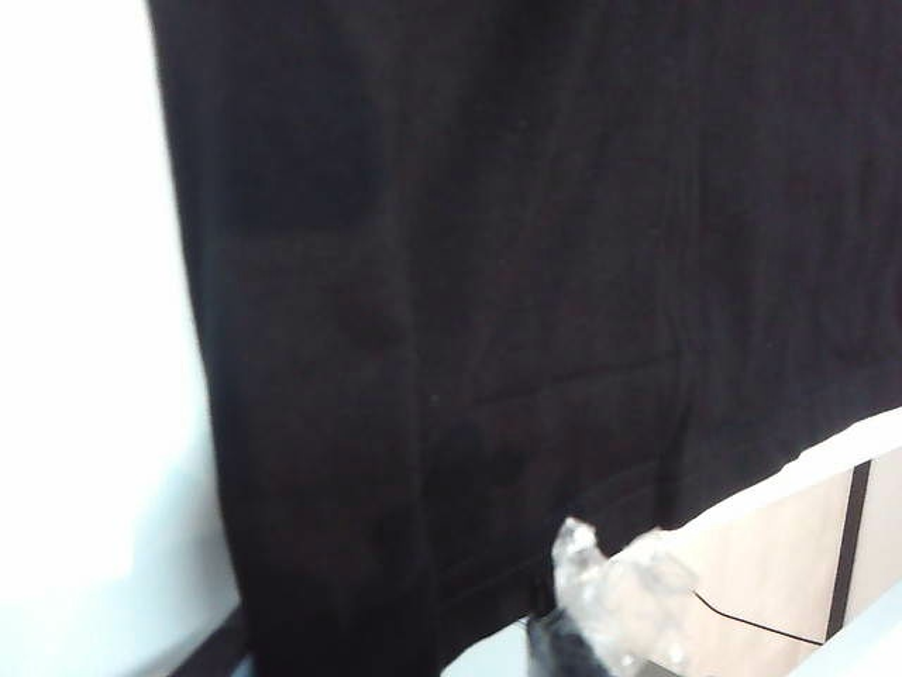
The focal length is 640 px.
Relative to where the gripper currently aims, the shirt at <83, 353> lies 3.7 cm to the left and 3.9 cm up.
The shirt at <83, 353> appears at a camera distance of 7.9 cm.
